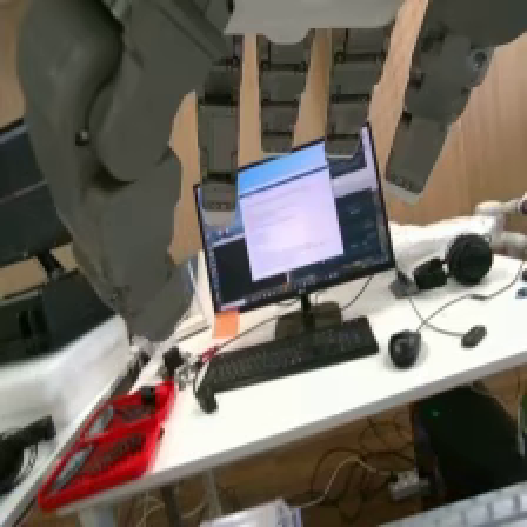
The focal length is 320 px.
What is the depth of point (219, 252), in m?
0.986
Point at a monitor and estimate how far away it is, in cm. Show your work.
Pixel: (304, 222)
Edge pixels: (206, 250), (381, 195)
Apparent span = sqrt((381 - 206)^2 + (250 - 195)^2) = 183 px
True span ≈ 52.9 cm
Distance from the camera = focal length * true span / apparent span = 320 * 52.9 / 183 = 92.5 cm
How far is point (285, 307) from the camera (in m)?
1.162
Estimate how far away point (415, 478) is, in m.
1.315
